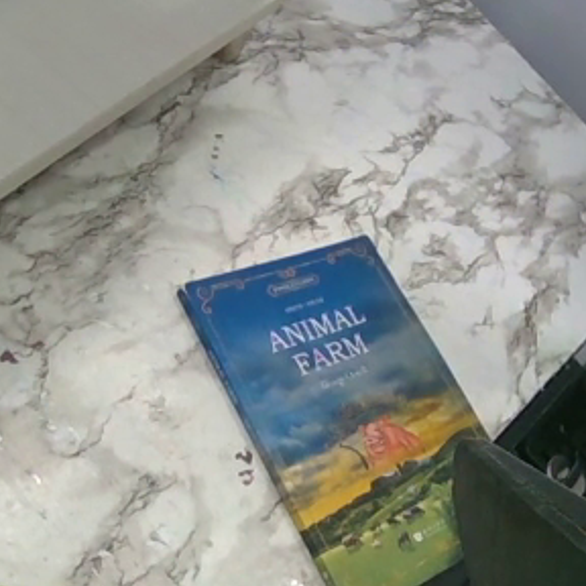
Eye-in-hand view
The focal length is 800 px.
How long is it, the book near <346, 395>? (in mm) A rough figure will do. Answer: 207
